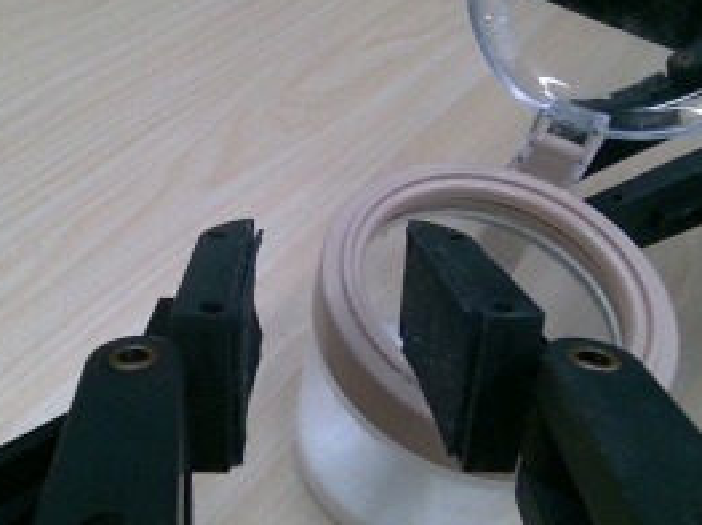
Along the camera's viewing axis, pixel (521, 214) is 15.7 centimetres out.
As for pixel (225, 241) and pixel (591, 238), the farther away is pixel (591, 238).
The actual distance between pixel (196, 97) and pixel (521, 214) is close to 21.6 centimetres.
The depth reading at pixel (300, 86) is 33.0 centimetres.
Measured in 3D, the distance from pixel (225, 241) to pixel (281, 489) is 11.8 centimetres.
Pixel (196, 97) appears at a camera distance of 31.2 centimetres.
